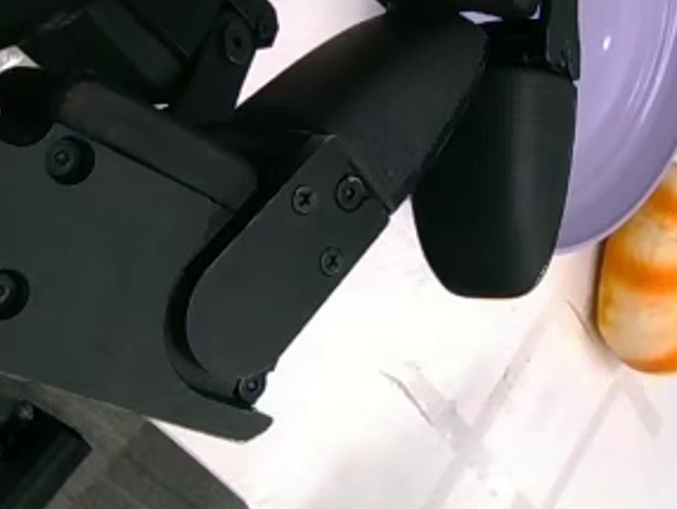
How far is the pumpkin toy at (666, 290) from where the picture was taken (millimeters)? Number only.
452
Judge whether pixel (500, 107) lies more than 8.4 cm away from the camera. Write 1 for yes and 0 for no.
1
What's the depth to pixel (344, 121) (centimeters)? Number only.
10.9
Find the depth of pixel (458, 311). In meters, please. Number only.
0.407
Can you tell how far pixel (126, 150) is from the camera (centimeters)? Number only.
9.1
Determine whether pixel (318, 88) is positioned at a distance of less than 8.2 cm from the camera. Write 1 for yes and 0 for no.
0
